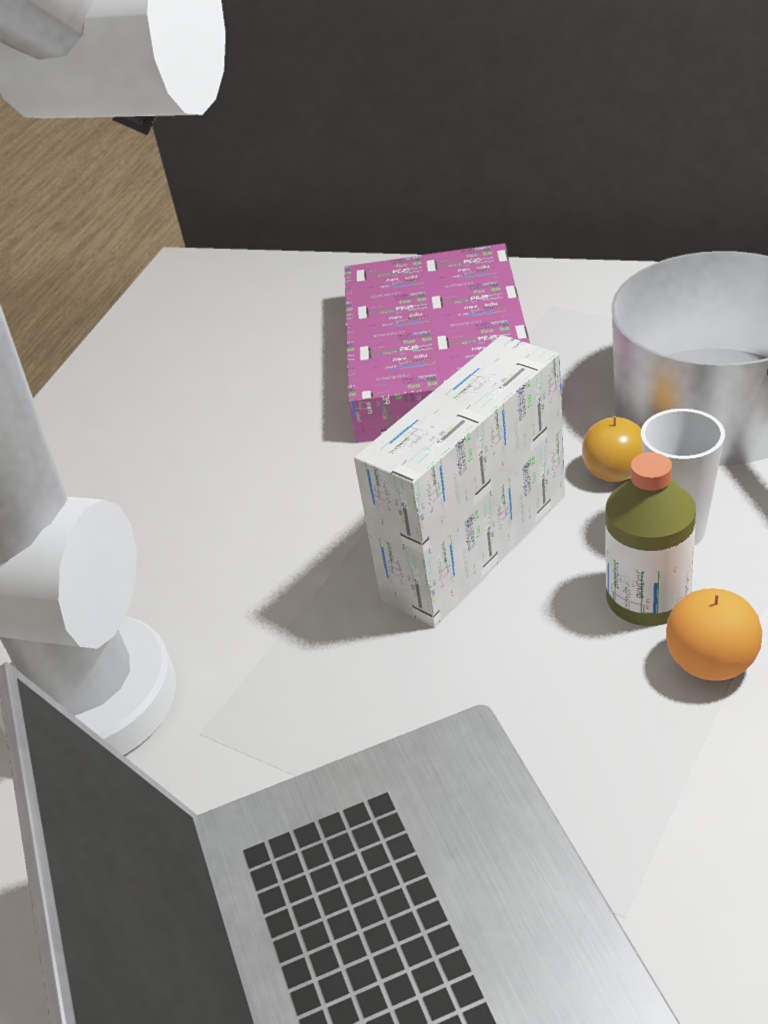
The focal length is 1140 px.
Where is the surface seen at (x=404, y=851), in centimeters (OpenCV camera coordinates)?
(1.4, 23.5, 79.4)

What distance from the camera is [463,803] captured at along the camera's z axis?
818 millimetres

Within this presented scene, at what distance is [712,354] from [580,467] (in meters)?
0.22

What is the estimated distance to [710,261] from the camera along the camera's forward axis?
114.7 cm

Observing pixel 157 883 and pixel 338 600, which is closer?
pixel 157 883

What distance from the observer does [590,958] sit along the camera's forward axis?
719mm

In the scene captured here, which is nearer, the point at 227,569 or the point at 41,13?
the point at 41,13

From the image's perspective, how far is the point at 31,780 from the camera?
63.1 centimetres

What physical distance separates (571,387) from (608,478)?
0.567ft

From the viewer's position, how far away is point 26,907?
2.675 feet

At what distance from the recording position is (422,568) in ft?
3.03

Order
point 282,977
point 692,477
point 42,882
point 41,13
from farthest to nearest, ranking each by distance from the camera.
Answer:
point 692,477, point 282,977, point 41,13, point 42,882

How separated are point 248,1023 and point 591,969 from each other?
214mm

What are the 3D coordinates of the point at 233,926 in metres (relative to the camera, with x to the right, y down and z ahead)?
(-0.101, 0.278, 0.769)

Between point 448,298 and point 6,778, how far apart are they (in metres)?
0.68

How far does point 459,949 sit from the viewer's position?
2.413 feet

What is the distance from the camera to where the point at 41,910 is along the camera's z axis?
562mm
